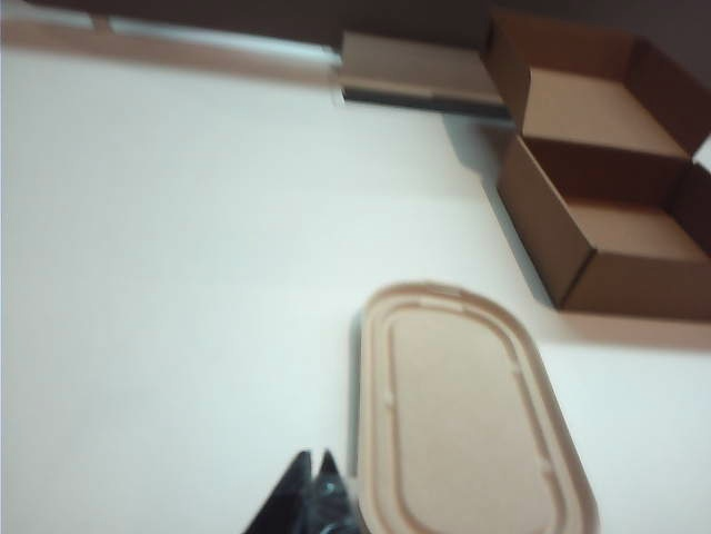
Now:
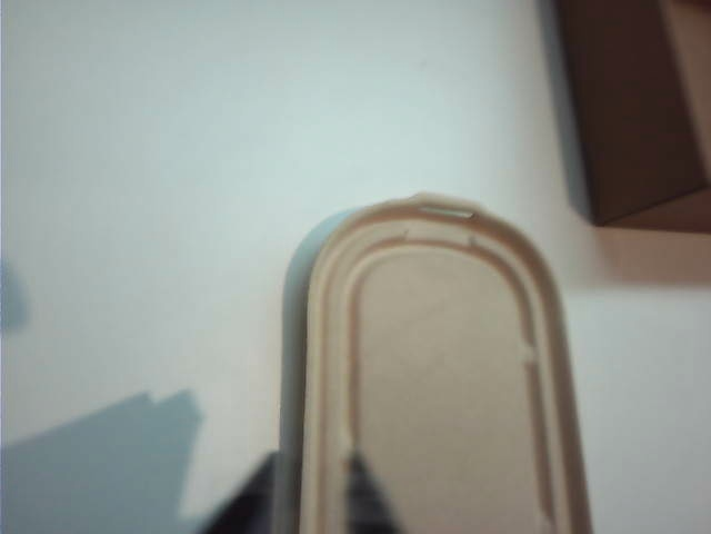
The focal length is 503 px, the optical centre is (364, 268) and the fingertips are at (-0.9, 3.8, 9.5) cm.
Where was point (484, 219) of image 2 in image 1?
[469, 295]
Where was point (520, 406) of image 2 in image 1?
[513, 396]
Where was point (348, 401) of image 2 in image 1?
[389, 380]
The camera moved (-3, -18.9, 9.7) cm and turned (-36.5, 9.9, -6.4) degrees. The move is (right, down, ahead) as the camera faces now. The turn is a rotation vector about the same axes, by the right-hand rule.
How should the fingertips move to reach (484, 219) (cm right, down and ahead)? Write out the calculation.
Match in image 1: (469, 295)
Lens distortion: small
Corrected for the turn = (469, 295) rotated by (36.5, -9.9, 6.4) degrees = (405, -51)
Parallax in y = -51 - 219 = -270 px
Pixels from centre = -51 - 268 = -319 px
Depth = (focal length · move down - pixels from centre · move ahead) / parallax = (503 · (-18.9) - (-319) · 9.7) / (-270) = (-9506.7 - (-3094.3)) / (-270) = -6412.4 / (-270) = 23.7 cm
Right of the camera = (x - centre x) · depth / focal length = (484 - 364) · 23.7 / 503 = 5.7 cm
Down from the camera = (y - centre y) · depth / focal length = (219 - 268) · 23.7 / 503 = -2.3 cm
Offset = (right, down, depth) - fingertips = (5.7, -2.3, 23.7) - (-0.9, 3.8, 9.5) = (6.6, -6.1, 14.2) cm
Between the fingers? no
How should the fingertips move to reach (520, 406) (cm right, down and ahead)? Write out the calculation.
Match in image 1: (513, 396)
Lens distortion: small
Corrected for the turn = (513, 396) rotated by (36.5, -9.9, 6.4) degrees = (427, 75)
Parallax in y = 75 - 406 = -331 px
Pixels from centre = 75 - 268 = -193 px
Depth = (focal length · move down - pixels from centre · move ahead) / parallax = (503 · (-18.9) - (-193) · 9.7) / (-331) = (-9506.7 - (-1872.1)) / (-331) = -7634.6 / (-331) = 23.1 cm
Right of the camera = (x - centre x) · depth / focal length = (520 - 364) · 23.1 / 503 = 7.2 cm
Down from the camera = (y - centre y) · depth / focal length = (406 - 268) · 23.1 / 503 = 6.3 cm
Offset = (right, down, depth) - fingertips = (7.2, 6.3, 23.1) - (-0.9, 3.8, 9.5) = (8.1, 2.5, 13.6) cm
Between the fingers? no
